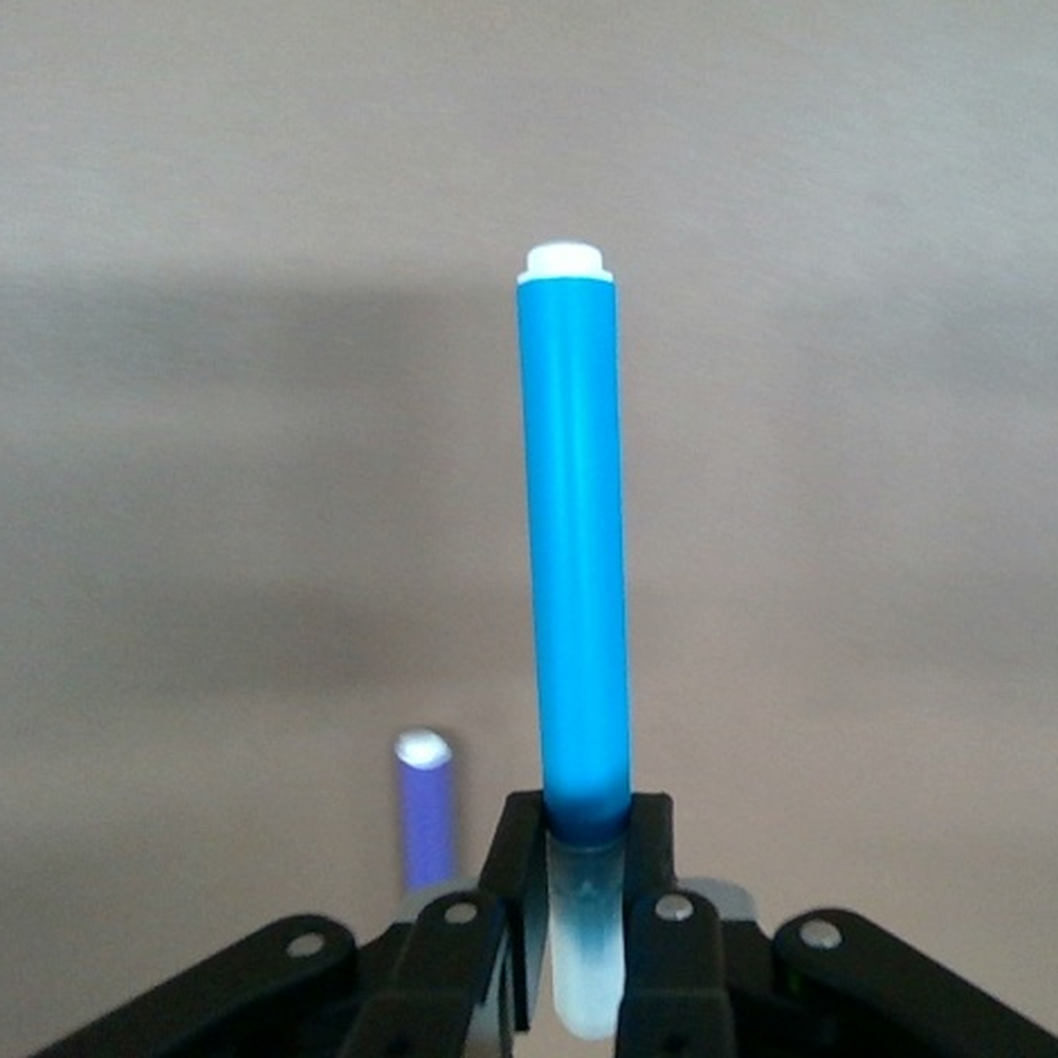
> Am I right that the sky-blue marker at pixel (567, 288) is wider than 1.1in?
No.
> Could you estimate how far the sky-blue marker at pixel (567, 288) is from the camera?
0.129m.
